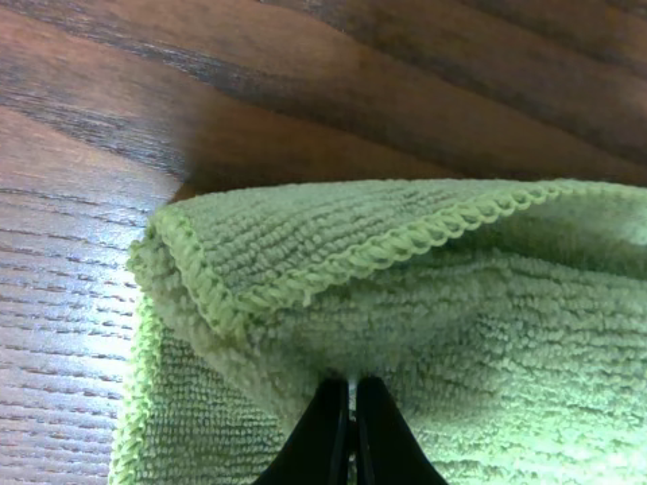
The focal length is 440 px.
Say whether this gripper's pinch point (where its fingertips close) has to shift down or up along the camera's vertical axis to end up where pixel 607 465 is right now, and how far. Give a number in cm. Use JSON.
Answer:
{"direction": "down", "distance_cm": 1.8}

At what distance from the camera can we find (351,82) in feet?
0.26

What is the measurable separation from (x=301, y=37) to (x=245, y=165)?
0.081 ft

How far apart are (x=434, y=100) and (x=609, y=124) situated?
38 mm

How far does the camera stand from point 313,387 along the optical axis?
0.261 ft

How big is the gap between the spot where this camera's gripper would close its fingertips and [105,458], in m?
0.06

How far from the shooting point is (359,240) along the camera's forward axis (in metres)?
0.07

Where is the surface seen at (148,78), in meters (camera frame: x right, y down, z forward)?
(-0.030, -0.028, 0.078)

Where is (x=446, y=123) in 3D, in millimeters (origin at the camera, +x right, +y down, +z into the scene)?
(24, -23, 83)

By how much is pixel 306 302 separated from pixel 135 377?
0.04 metres

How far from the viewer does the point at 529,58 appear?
8.0 cm

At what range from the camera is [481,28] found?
0.08 meters

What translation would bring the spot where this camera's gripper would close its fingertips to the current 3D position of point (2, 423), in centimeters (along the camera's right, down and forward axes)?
(-7.3, 0.5, 0.1)

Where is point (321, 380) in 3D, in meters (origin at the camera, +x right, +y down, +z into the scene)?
(0.000, 0.025, 0.080)

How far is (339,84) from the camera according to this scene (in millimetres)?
80

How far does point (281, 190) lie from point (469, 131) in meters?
0.04

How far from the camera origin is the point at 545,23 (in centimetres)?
7.9

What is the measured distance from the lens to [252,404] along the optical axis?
8.7 centimetres

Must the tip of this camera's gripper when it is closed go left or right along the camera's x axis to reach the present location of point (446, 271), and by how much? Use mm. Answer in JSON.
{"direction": "right", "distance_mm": 18}

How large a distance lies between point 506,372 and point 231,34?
0.08 meters

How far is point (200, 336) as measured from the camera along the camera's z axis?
71 millimetres
